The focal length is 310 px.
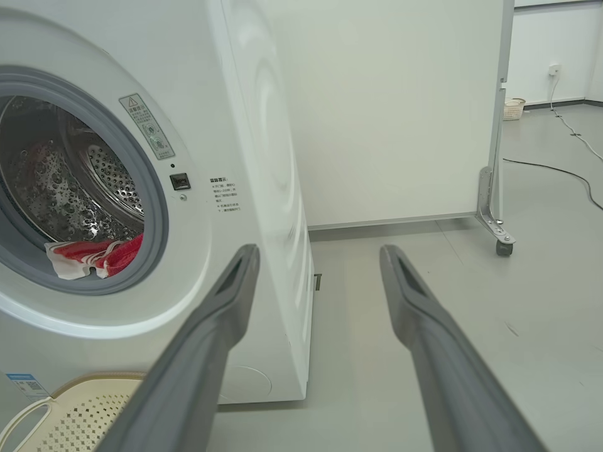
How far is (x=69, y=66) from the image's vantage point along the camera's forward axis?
358mm

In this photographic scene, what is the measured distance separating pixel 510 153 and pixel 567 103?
67.17 inches

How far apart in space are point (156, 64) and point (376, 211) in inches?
34.19

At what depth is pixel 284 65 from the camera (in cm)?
92.1

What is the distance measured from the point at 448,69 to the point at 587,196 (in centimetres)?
87.7

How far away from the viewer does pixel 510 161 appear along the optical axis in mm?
1770

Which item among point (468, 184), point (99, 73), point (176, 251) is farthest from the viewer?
point (468, 184)

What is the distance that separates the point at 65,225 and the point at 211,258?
19.73 inches

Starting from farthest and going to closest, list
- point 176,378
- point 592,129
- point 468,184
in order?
point 592,129 > point 468,184 > point 176,378

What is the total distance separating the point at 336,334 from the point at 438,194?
60.4cm

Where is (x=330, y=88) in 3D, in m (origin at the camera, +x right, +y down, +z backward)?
(0.080, -0.404, -0.938)

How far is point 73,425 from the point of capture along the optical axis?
21.08 inches

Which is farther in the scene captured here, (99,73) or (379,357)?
(379,357)

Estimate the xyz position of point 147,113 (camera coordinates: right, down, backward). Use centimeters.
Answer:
(-18.4, -13.3, -37.5)

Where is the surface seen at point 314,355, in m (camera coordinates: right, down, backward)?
(0.025, 0.308, -0.716)

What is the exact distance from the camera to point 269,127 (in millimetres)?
528

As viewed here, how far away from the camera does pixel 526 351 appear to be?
2.072 feet

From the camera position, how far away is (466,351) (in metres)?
0.068

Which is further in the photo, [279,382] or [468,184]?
[468,184]

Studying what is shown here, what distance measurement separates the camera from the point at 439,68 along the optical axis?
89.3 cm

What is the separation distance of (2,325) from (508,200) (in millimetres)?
1614

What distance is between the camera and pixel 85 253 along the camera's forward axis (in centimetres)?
55.0
